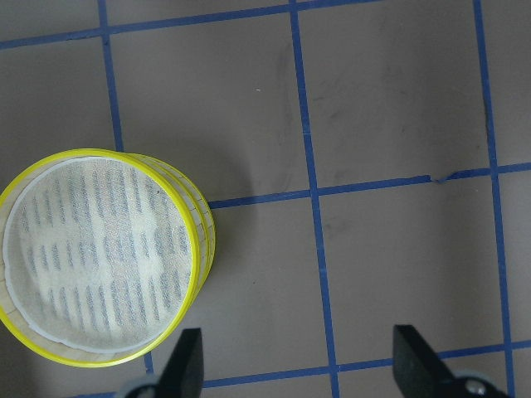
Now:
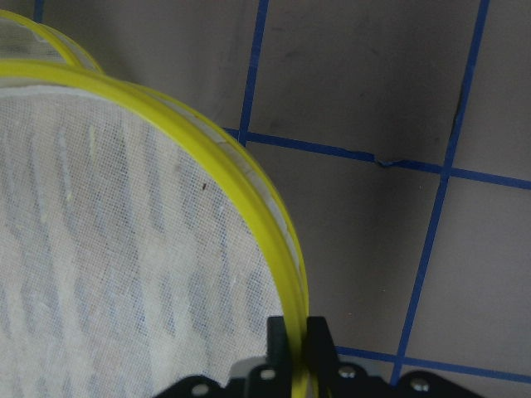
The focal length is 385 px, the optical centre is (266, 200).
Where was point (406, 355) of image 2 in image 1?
[513, 340]
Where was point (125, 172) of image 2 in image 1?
moved
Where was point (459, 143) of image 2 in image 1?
[497, 145]
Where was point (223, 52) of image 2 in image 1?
[279, 130]
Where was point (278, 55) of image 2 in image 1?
[325, 119]
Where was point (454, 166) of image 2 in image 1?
[499, 164]
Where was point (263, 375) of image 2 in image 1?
on the gripper
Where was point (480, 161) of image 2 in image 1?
[519, 154]
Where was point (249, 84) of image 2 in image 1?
[307, 149]
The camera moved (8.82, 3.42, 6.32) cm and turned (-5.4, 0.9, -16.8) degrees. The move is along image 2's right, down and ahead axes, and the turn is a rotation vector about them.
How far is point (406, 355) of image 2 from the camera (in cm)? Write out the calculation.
Match in image 1: (513, 340)
Lens distortion: small
Without the rotation = (513, 340) rotated by (5.4, -0.9, 16.8) degrees = (452, 360)
Shift in x = 452 − 406 = 46 px
Pixels from centre = 452 − 266 = 186 px
Depth = (focal length × move right − pixels from centre × move ahead) ÷ shift = (385 × 8.82 − 186 × 6.32) ÷ 46 = (3395.7 − 1175.52) ÷ 46 = 2220.18 ÷ 46 = 48.3 cm
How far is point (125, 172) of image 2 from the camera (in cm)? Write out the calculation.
Match in image 1: it moved, so can't triangulate
Depth ≈ 17.3 cm
